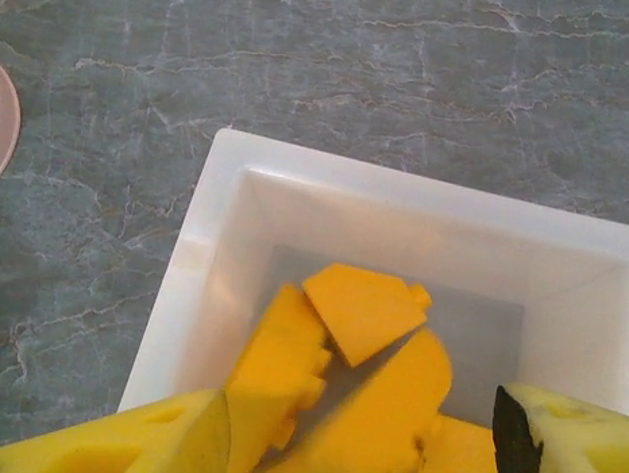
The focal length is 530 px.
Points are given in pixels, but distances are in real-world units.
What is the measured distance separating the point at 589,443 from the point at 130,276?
0.179 meters

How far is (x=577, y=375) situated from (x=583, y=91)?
0.142 meters

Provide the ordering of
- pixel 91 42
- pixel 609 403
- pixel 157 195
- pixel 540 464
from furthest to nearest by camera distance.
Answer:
1. pixel 91 42
2. pixel 157 195
3. pixel 609 403
4. pixel 540 464

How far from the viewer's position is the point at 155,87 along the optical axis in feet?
0.763

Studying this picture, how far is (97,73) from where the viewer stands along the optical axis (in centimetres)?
23.5

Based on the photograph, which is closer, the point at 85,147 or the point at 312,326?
the point at 312,326

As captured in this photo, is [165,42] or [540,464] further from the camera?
[165,42]

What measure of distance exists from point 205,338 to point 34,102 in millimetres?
155

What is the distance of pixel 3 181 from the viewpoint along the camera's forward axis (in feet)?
0.731

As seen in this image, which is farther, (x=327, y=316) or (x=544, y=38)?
(x=544, y=38)

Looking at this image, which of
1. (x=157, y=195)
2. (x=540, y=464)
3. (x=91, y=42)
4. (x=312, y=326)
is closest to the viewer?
(x=540, y=464)

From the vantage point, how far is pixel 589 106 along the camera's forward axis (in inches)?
8.81

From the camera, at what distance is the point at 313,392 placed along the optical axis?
152mm

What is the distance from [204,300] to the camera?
0.133 m

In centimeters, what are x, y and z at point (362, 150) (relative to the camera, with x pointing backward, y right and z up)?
(-22.2, 2.0, 3.6)

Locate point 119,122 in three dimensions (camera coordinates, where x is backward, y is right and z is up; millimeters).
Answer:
(-229, -82, 48)

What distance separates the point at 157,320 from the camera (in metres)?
0.128

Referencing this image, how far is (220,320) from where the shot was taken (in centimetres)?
15.2

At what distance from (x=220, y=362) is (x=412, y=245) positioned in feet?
0.223

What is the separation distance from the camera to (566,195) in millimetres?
214

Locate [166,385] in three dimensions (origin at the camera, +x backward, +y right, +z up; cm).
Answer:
(-12.4, -3.3, -3.4)

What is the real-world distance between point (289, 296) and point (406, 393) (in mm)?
48

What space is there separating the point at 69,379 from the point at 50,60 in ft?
0.451
